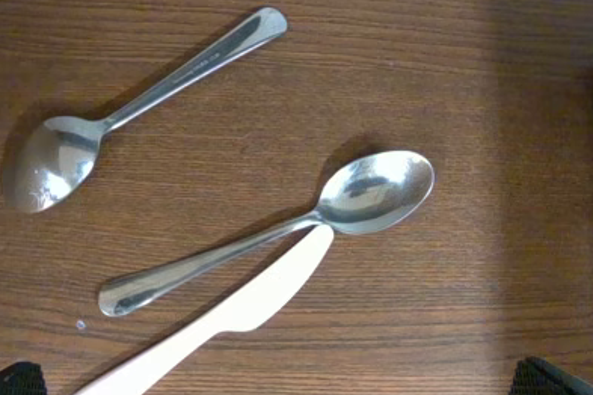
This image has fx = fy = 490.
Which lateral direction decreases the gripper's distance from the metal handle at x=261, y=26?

left

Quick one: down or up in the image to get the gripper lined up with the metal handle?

up

